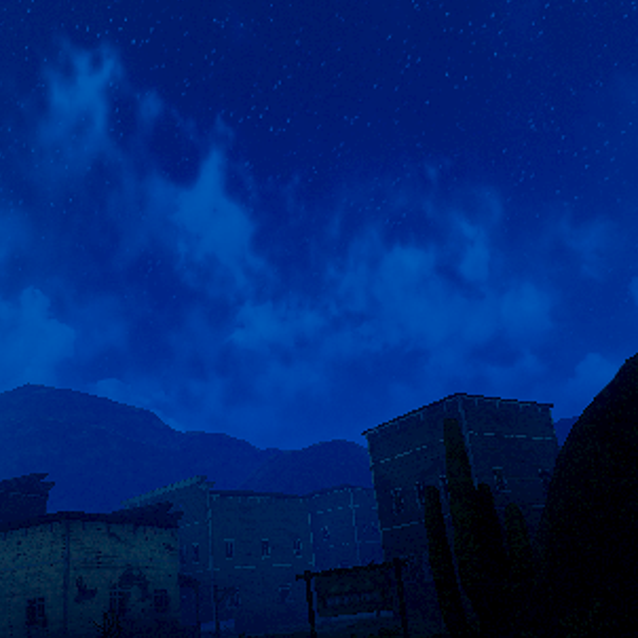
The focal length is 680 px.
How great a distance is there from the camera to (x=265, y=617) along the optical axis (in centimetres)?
5688

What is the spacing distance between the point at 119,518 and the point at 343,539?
39826mm

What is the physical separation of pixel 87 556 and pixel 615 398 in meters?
31.6

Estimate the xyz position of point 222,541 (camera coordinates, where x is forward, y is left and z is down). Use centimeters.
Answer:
(5649, 814, 1897)

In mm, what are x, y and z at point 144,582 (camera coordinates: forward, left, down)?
(40245, 10554, 15985)

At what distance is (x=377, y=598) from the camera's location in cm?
1916

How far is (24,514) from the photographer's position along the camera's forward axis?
4763 cm

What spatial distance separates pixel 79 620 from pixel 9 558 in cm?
555

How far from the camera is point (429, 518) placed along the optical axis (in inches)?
473

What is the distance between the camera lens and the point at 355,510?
76.5m

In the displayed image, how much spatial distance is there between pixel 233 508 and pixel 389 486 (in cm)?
2273

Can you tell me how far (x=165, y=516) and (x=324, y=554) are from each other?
3625cm

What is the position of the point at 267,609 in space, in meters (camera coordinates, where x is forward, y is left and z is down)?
(57.23, 4.46, 25.15)

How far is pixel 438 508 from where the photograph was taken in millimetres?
12089

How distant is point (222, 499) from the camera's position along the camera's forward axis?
5806 cm

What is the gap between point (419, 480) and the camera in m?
38.3

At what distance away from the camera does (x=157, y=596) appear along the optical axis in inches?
1683
